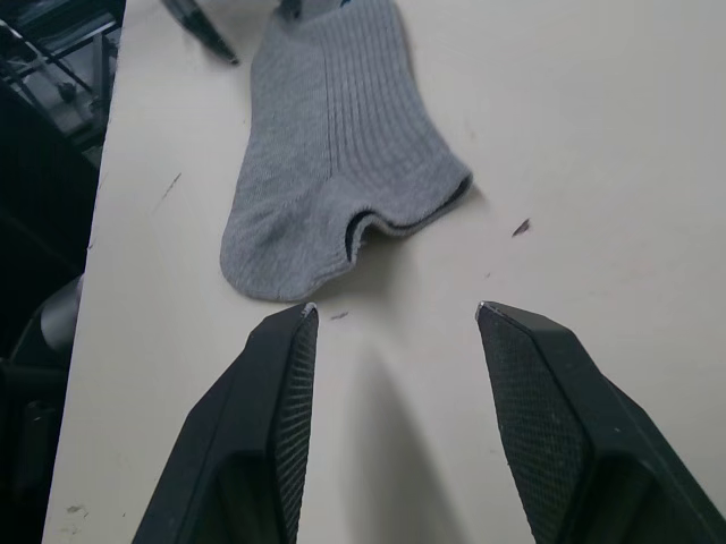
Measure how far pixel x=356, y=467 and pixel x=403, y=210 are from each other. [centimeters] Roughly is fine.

8

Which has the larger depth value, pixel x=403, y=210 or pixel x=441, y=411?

pixel x=403, y=210

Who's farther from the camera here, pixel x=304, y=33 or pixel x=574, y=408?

pixel x=304, y=33

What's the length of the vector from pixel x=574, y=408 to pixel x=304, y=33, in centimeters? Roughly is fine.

22

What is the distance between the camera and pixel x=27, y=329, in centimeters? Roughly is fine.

32

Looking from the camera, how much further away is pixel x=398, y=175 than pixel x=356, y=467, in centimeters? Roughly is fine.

4

